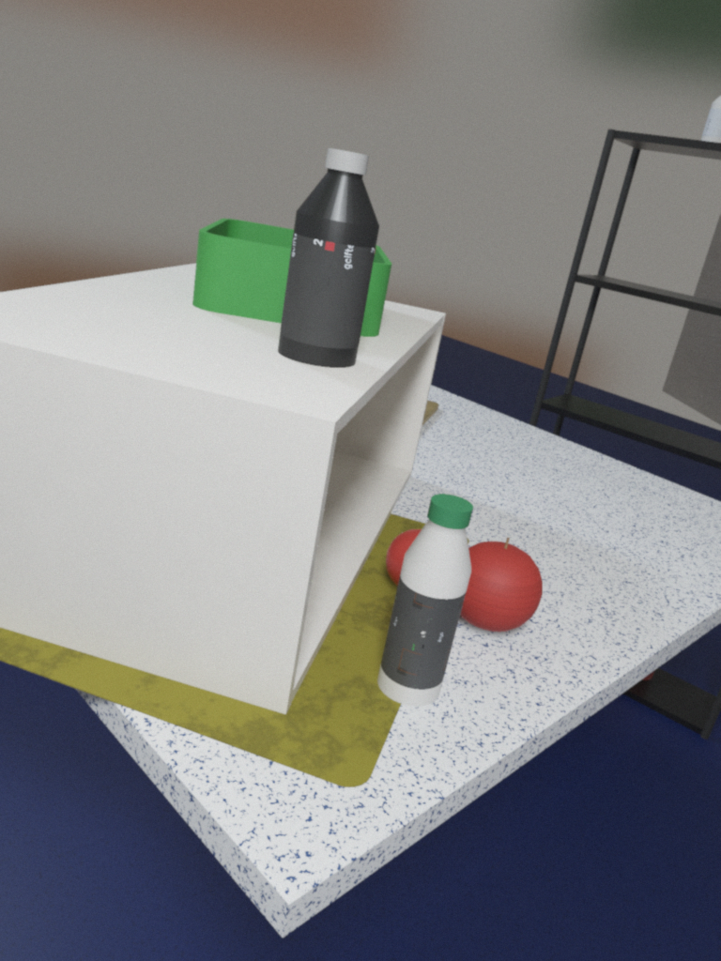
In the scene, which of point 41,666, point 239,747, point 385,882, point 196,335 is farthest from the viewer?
point 385,882

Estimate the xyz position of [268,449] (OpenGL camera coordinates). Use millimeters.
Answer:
(-56, 19, -467)

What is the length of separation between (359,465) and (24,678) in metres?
1.011

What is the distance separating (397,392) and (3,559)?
544 mm

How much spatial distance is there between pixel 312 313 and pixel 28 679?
4.325 ft

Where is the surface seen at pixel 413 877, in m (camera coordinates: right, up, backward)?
(0.090, -0.670, -1.290)

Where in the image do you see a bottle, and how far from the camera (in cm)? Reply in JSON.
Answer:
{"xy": [329, 266], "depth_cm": 54.5}

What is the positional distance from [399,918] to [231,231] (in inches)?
41.71

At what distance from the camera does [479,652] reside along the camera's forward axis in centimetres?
64.6

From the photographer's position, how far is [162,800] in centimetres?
134.7

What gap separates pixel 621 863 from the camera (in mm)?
1395

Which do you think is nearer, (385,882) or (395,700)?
(395,700)

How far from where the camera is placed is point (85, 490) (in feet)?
1.665

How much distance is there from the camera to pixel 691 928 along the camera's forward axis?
1.291m

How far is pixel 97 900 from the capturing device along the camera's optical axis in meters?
1.153

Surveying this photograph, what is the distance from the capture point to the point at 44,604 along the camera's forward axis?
54.8 cm

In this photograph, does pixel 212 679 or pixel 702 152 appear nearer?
pixel 212 679

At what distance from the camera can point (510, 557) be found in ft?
2.147
